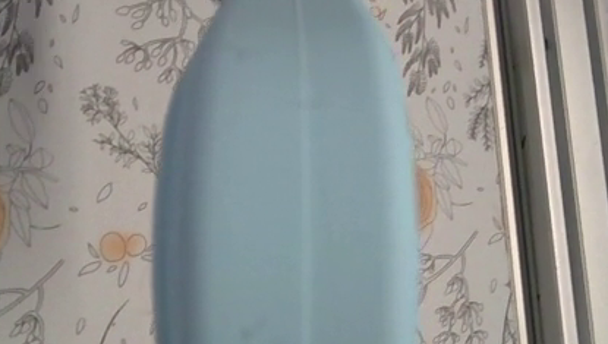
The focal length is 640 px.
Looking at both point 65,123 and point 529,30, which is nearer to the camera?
point 65,123

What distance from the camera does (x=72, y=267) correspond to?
0.274 m

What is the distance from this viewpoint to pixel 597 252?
356 millimetres

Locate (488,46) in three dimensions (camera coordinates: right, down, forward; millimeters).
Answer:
(101, -70, 349)

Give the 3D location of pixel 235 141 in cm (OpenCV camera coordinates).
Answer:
(-0.7, -0.3, 6.7)

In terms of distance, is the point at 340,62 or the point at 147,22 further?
the point at 147,22

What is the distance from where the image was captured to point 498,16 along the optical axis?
352 millimetres

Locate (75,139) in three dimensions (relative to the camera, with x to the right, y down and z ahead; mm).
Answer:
(-102, -14, 277)

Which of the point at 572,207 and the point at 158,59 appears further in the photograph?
the point at 572,207

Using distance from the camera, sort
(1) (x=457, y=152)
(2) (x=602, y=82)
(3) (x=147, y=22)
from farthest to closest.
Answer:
(2) (x=602, y=82) → (1) (x=457, y=152) → (3) (x=147, y=22)

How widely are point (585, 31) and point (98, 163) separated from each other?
0.279m

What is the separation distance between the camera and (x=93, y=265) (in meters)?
0.276

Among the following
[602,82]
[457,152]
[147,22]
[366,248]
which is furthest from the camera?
[602,82]

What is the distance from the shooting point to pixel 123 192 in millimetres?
282

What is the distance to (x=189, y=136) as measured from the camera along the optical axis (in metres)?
0.069

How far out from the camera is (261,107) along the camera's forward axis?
68mm

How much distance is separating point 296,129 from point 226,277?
1.7 centimetres

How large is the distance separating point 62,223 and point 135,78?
0.237 feet

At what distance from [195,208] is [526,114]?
317 millimetres

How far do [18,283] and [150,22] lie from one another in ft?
0.424

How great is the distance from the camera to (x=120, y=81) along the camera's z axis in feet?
0.935

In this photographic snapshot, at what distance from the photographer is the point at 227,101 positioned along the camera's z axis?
68mm
